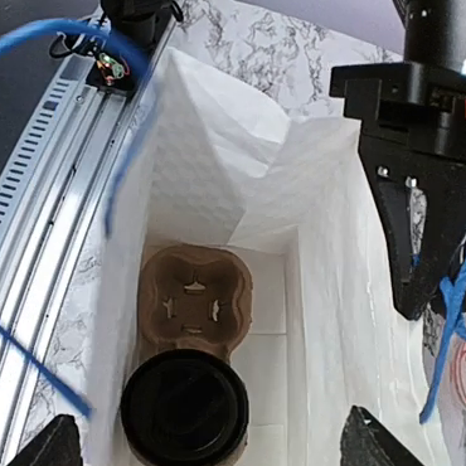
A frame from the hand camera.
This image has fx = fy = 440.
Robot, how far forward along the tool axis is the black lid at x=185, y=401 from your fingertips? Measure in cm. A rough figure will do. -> 13 centimeters.
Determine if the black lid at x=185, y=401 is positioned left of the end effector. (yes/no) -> Yes.
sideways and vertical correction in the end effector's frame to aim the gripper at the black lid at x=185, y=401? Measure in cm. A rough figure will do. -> Left 2 centimeters; down 14 centimeters.
